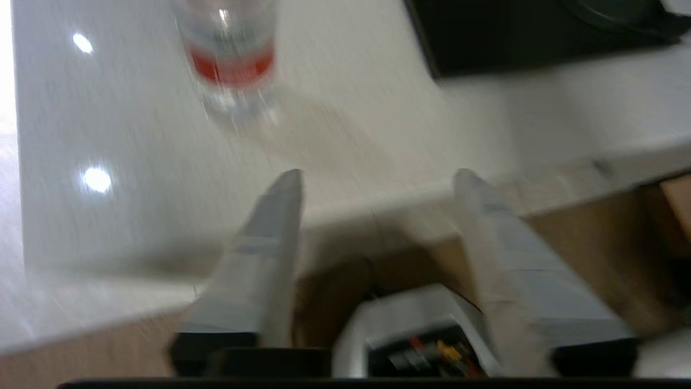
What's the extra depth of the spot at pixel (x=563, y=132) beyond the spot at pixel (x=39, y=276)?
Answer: 144mm
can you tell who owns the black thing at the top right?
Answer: No, can't tell from the photo.
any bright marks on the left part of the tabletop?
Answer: Yes, two white light reflections.
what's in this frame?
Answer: A blurry wrist-camera view of two gripper fingers over the edge of a pale tabletop, with a clear bottle with a red band, a black object at the top right, and a white container of small colourful items below.
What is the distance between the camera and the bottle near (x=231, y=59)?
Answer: 237mm
